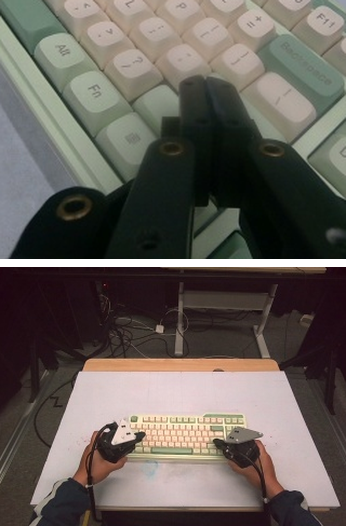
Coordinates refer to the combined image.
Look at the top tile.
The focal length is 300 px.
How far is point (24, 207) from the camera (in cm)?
11.0
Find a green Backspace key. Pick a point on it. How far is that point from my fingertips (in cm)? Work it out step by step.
Where the fingertips would meet: at (203, 112), depth: about 11.2 cm
Green Backspace key: at (304, 70), depth: about 12.2 cm
Ahead = object depth - fingertip depth = 12.2 - 11.2 = 1.0 cm
Right of the fingertips: about 4.2 cm
Down from the fingertips: about -1.6 cm
Total distance = sqrt(ahead^2 + right^2 + down^2) = sqrt(1.0^2 + 4.2^2 + (-1.6)^2) = 4.6 cm
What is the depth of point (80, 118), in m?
0.110
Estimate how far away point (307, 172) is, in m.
0.064
